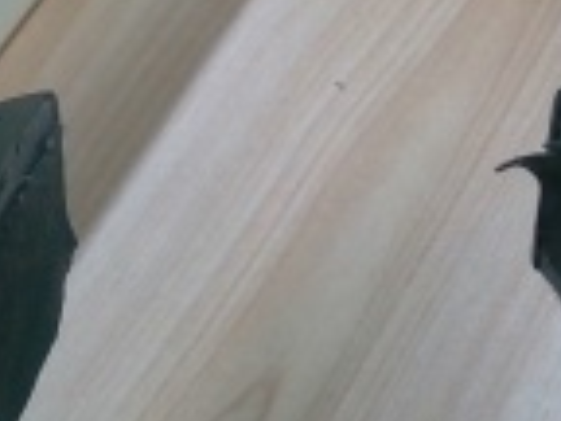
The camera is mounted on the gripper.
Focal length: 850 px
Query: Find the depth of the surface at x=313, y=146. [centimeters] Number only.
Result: 18.9
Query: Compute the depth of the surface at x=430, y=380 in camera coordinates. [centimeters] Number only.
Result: 17.3
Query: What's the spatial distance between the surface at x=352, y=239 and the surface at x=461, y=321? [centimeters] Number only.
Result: 2.8
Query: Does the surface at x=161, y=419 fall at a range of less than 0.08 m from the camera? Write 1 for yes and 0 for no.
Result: 0
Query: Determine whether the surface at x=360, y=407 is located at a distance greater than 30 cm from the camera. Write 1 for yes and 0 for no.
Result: 0
